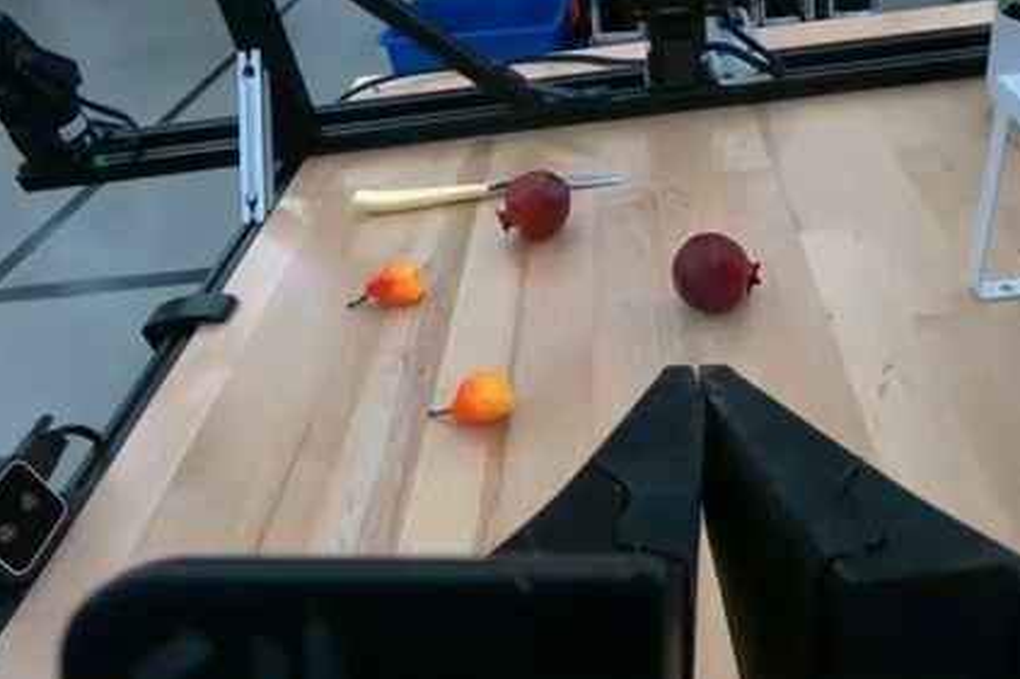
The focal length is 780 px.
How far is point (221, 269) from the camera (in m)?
0.591
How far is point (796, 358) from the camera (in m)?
0.442
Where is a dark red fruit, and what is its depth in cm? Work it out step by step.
Location: (716, 279)
Edges: (684, 245), (739, 300)
Apparent size = √((739 - 684)² + (300 - 245)²) = 78 px
Actual size ≈ 4.6 cm
Depth = focal length · actual size / apparent size = 780 · 4.6 / 78 = 46.0 cm
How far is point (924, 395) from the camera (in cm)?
40.7
